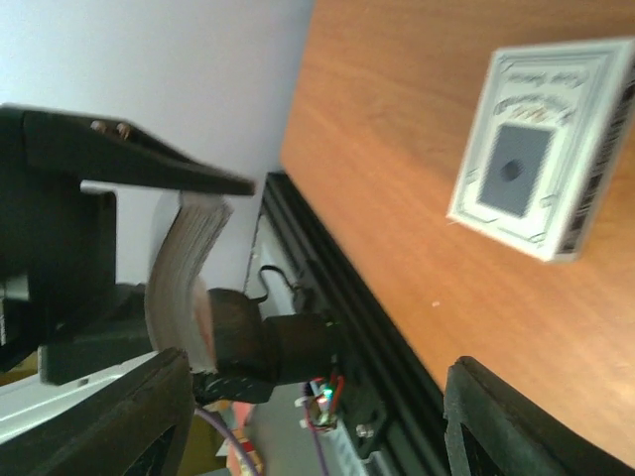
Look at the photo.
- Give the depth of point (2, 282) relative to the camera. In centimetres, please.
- Estimated at 13.9 centimetres.
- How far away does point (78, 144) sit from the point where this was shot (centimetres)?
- I'd say 13.5 centimetres.
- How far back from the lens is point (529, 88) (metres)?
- 0.173 metres from the camera.
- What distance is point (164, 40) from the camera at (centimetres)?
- Maybe 44.8 centimetres.
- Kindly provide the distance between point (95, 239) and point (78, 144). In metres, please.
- Straight line: 0.051 metres.
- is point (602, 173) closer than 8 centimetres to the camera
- No.
